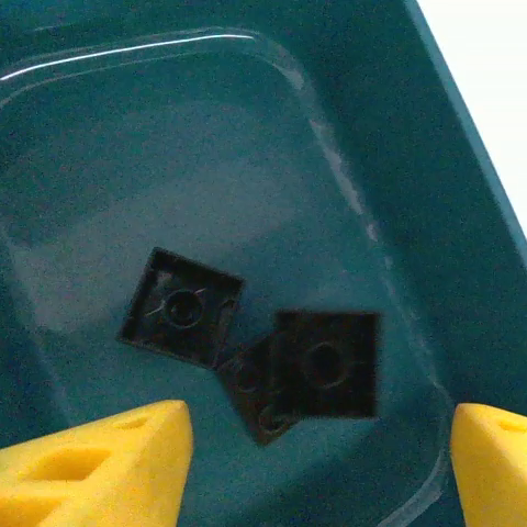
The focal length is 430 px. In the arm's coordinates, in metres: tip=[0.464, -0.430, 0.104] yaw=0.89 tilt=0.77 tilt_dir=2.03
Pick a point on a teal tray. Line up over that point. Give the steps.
Teal tray: pixel (289, 145)
Where the gripper would land: (257, 404)
Offset right in the image ≈ 0.013 m
Offset up in the image ≈ 0.105 m
Image right, in the arm's axes = (cos(yaw), sin(yaw)) = (cos(0.89), sin(0.89)) = (0.629, 0.777)
Image up, in the arm's axes = (-sin(yaw), cos(yaw)) = (-0.777, 0.629)
Move = offset right × image right + offset up × image up = 0.013 × (0.629, 0.777) + 0.105 × (-0.777, 0.629) = (-0.073, 0.076) m
Goal = tip + move = (0.464, -0.430) + (-0.073, 0.076) = (0.391, -0.354) m
Length of the move = √((-0.073)² + 0.076²) = 0.105 m
Already lined up (within 0.02 m)? 0.105 ≥ 0.02, so no
